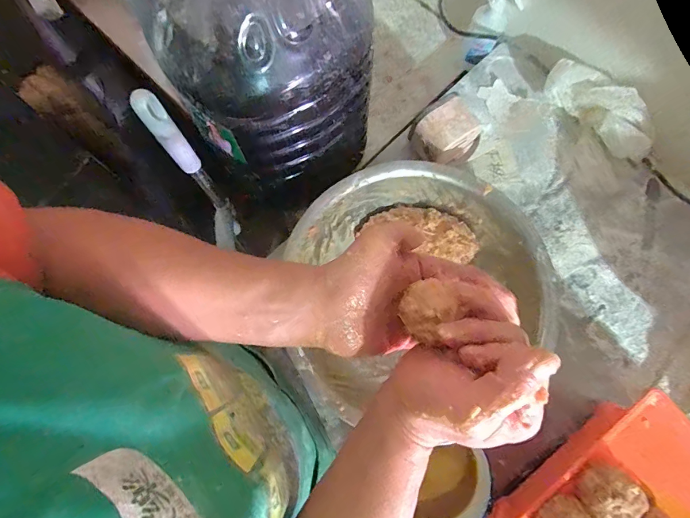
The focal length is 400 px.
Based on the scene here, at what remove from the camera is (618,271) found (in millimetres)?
628

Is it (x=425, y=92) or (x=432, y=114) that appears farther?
(x=425, y=92)

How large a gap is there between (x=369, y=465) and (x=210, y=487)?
0.11 meters

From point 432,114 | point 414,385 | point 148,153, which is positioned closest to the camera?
point 414,385

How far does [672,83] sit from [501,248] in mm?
362

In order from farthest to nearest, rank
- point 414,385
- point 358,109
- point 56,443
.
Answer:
1. point 358,109
2. point 414,385
3. point 56,443

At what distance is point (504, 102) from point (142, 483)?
73.4 cm

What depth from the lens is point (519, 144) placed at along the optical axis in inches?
26.47

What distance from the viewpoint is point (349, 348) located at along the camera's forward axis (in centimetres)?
30.1

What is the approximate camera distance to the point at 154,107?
14.63 inches

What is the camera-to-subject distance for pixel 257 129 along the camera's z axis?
440 millimetres

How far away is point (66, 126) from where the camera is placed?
84.8 cm

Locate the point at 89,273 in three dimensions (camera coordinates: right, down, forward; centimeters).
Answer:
(-18.5, 1.1, 28.6)

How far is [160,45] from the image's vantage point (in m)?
0.40

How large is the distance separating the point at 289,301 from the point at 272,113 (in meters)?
0.23

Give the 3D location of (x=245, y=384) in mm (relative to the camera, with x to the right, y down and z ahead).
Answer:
(-88, 111, 349)

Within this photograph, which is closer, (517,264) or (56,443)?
(56,443)

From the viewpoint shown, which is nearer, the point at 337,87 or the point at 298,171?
the point at 337,87

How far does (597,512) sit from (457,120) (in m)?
0.51

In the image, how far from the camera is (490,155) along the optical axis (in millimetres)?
668

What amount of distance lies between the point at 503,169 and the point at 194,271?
54.9cm

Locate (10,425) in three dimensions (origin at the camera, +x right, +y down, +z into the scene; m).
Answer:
(-0.127, 0.063, 0.151)

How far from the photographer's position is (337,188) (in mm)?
535
